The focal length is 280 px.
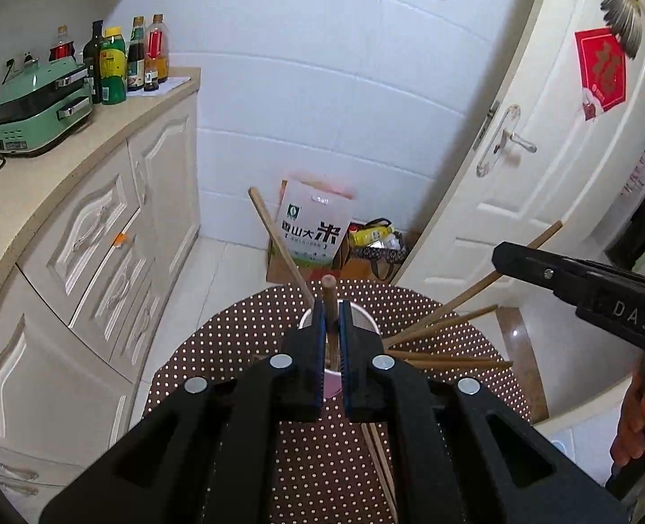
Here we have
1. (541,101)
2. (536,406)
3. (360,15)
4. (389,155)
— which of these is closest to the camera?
(541,101)

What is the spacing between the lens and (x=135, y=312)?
2.343ft

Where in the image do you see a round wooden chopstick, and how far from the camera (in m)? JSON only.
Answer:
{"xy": [329, 295], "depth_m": 0.120}

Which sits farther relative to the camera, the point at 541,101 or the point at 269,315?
the point at 541,101

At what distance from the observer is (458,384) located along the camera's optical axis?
2.56 inches

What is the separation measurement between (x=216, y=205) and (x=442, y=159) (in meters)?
0.974

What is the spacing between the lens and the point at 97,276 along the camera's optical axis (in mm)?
491

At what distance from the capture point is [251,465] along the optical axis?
44mm

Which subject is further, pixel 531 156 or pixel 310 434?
pixel 531 156

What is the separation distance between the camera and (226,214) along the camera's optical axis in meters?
1.188

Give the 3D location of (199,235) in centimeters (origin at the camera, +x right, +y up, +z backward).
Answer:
(-62.8, 12.6, -130.3)

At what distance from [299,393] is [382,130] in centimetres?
95.9

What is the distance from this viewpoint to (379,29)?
59.6cm

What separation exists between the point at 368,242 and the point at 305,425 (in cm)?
91.1

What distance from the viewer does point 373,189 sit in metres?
1.051

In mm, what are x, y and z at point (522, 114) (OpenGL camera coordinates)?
(566, 408, -542)

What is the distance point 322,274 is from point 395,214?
40.4 centimetres

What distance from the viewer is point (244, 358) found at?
320 millimetres
